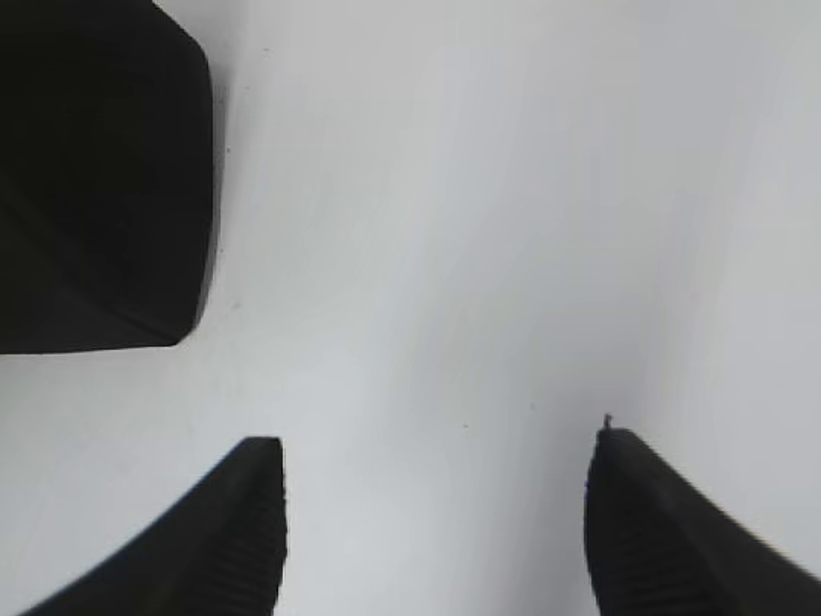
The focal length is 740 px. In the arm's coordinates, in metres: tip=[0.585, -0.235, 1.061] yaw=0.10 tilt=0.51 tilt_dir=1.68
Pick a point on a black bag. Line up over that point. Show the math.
Black bag: at (72, 184)
Going straight down, the gripper lands at: (433, 428)
Offset right in the image ≈ -0.132 m
Offset up in the image ≈ 0.095 m
Image right, in the arm's axes = (cos(yaw), sin(yaw)) = (cos(0.10), sin(0.10)) = (0.995, 0.100)
Image up, in the arm's axes = (-sin(yaw), cos(yaw)) = (-0.100, 0.995)
Move = offset right × image right + offset up × image up = -0.132 × (0.995, 0.100) + 0.095 × (-0.100, 0.995) = (-0.141, 0.081) m
Goal = tip + move = (0.585, -0.235) + (-0.141, 0.081) = (0.444, -0.154) m
Distance to move = √((-0.141)² + 0.081²) = 0.163 m
Already lined up (within 0.02 m)? 0.163 ≥ 0.02, so no
